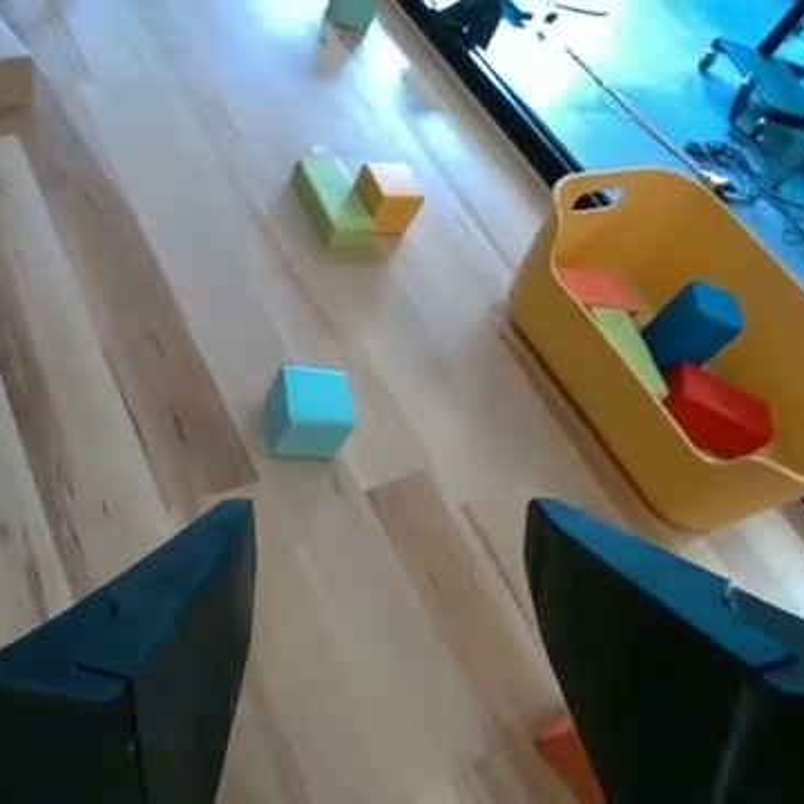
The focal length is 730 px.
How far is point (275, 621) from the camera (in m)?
0.278
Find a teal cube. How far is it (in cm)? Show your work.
Location: (309, 409)
Edges: (264, 409), (354, 414)
Span in the image = sqrt((354 - 264)^2 + (414 - 409)^2) = 90 px
True span: about 3.9 cm
Depth = focal length * true span / span in the image = 730 * 3.9 / 90 = 31.6 cm
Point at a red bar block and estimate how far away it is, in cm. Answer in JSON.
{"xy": [563, 760], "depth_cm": 27.8}
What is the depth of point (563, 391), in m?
0.415
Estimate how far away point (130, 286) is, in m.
0.348
